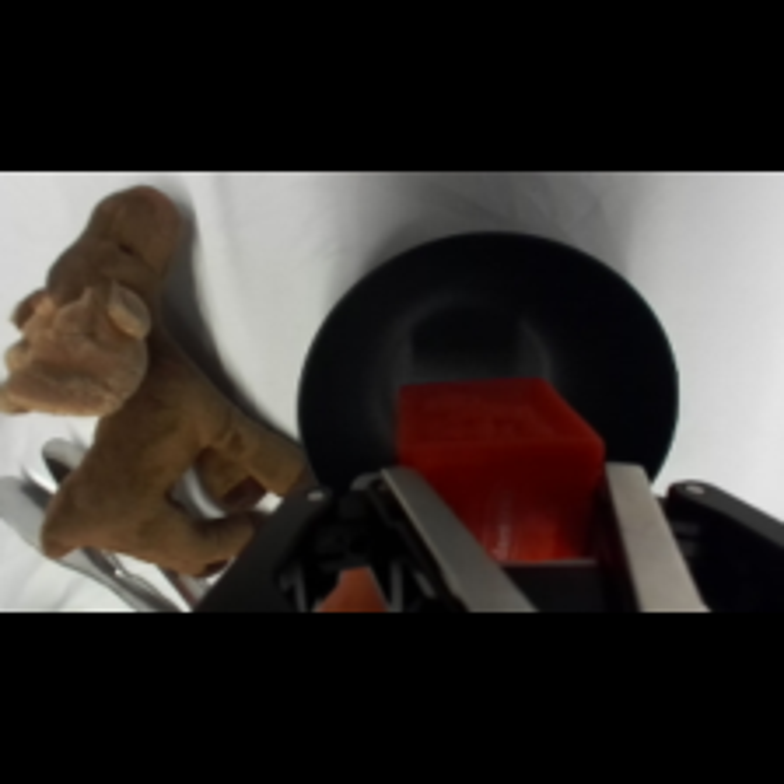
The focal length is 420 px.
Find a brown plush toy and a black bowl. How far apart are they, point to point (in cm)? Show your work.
Brown plush toy: pixel (96, 344), depth ≈ 17.3 cm
Black bowl: pixel (470, 306), depth ≈ 22.9 cm
Gap across the image ≈ 16.6 cm
Depth gap = 22.9 - 17.3 = 5.6 cm
Total distance = √(gap across the image² + depth gap²) = √(16.6² + 5.6²) = 17.5 cm
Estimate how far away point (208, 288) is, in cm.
23.9
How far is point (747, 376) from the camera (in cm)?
23.6
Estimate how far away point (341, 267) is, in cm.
23.1
